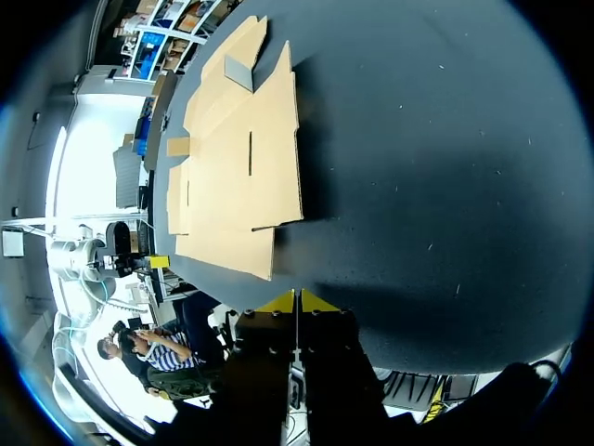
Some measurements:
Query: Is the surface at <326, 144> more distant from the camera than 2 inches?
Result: Yes.
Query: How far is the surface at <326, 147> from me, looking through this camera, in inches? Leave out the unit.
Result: 4.5
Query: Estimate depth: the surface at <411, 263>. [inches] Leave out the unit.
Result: 3.3
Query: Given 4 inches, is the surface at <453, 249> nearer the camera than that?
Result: Yes.
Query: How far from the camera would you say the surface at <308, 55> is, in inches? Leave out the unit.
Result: 4.6
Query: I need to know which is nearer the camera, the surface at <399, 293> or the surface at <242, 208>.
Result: surface at <399, 293>
